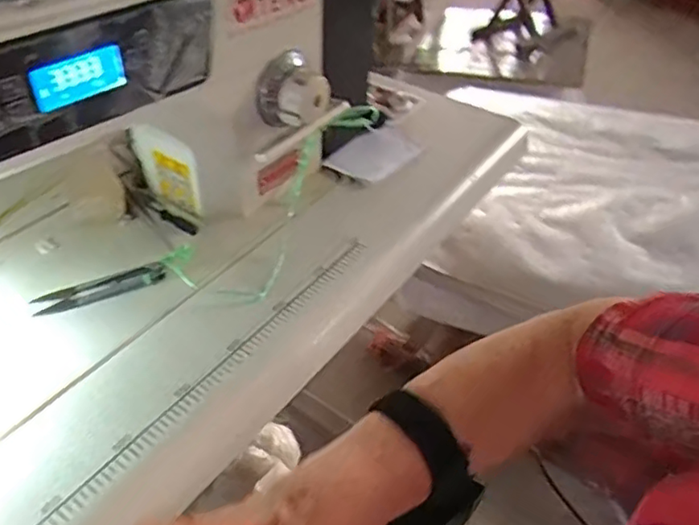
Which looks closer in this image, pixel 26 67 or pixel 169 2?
pixel 26 67

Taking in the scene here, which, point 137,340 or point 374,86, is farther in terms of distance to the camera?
point 374,86

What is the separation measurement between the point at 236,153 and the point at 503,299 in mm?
401

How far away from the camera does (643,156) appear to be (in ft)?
2.92

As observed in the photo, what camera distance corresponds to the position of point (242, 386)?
43.1 centimetres

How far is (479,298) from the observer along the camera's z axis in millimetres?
771

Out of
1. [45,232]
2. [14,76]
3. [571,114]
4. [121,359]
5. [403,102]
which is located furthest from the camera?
[571,114]

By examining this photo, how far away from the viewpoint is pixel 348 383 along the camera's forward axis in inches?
48.61

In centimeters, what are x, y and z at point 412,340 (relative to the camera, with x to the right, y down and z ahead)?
(13.8, 17.1, 133.3)

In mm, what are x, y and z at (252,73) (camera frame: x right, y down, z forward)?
(-78, -152, 489)

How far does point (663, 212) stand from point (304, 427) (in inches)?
27.42

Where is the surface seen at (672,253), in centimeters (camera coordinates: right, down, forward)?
(39.4, -1.1, 74.0)

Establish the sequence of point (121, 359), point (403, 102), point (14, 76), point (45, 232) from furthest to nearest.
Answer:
point (403, 102) → point (45, 232) → point (121, 359) → point (14, 76)

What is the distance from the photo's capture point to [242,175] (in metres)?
0.53

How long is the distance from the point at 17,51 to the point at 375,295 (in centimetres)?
33.3

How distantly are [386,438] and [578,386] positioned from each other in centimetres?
11.5

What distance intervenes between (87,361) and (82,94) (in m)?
0.18

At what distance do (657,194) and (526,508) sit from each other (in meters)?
0.56

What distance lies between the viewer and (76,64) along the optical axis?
1.207 ft

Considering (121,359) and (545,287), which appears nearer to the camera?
(121,359)

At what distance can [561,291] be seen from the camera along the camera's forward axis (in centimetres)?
74.2

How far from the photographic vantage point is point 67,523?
34.6 cm

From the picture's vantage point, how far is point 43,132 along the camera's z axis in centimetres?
36.5
